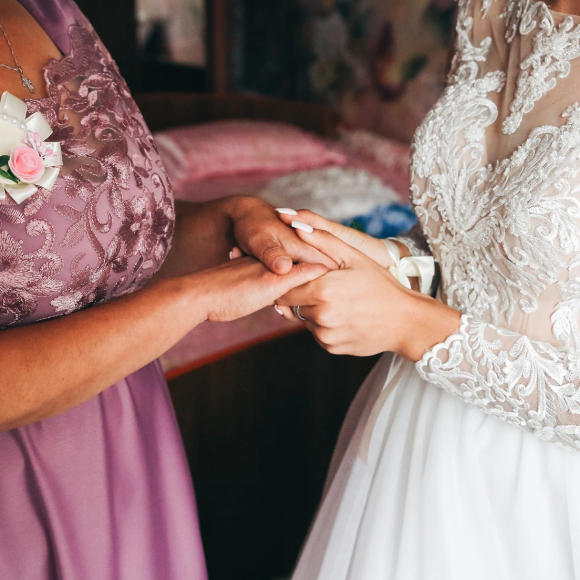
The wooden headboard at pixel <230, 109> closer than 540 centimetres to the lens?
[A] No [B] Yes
[B] Yes
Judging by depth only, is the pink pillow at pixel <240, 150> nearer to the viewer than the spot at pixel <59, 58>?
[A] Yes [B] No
[B] No
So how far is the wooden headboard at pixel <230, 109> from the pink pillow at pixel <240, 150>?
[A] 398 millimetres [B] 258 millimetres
[A] 398 millimetres
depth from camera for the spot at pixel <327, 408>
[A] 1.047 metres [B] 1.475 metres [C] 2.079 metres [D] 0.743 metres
[B] 1.475 metres
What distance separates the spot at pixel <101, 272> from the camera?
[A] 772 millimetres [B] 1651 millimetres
[A] 772 millimetres
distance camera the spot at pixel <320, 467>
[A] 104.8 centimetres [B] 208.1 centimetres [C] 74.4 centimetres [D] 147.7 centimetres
[D] 147.7 centimetres
